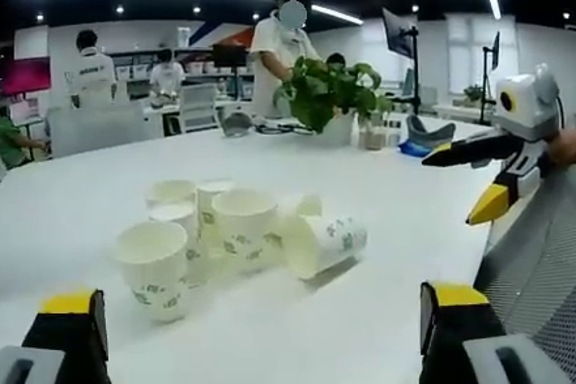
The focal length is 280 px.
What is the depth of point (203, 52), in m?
5.57
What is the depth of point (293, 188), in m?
0.56
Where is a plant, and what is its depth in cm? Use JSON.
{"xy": [320, 90], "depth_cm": 80.6}
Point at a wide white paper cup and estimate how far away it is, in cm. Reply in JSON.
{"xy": [148, 252], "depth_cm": 23.8}
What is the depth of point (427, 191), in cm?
50.2
